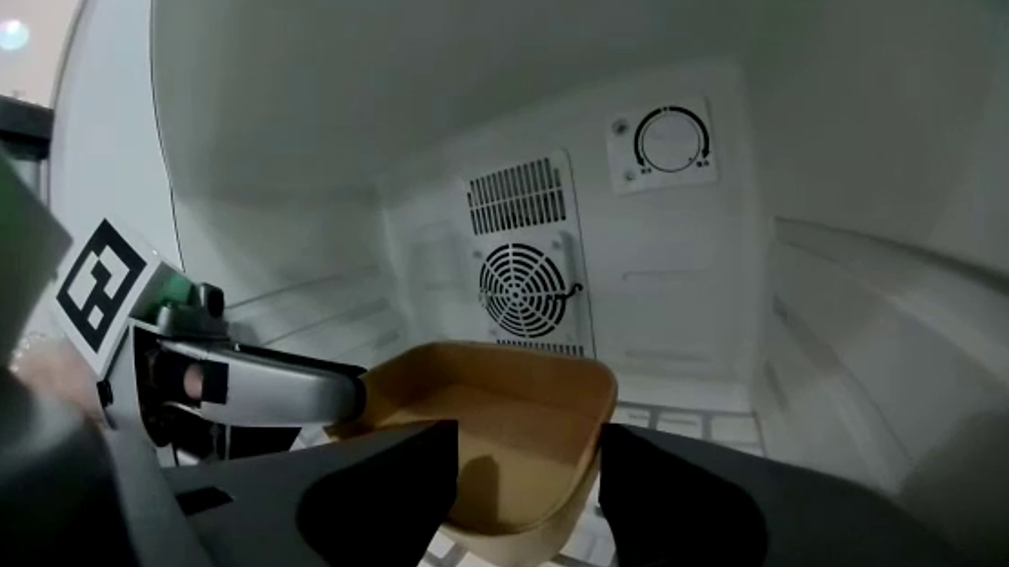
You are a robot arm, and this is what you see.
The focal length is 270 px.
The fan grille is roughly 8.0 cm across.
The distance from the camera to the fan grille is 21.1 cm.
